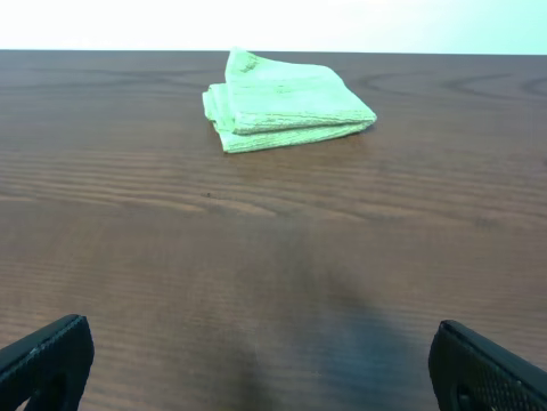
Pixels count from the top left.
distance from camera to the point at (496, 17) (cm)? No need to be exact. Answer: About 55 centimeters.
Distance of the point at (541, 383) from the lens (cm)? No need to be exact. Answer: About 6 centimeters.
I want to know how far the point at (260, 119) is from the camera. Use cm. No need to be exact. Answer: About 35 centimeters.
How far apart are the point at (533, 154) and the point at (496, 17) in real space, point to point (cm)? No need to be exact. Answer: About 29 centimeters.
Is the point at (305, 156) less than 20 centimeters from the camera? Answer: No.
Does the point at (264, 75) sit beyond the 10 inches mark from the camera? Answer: Yes.
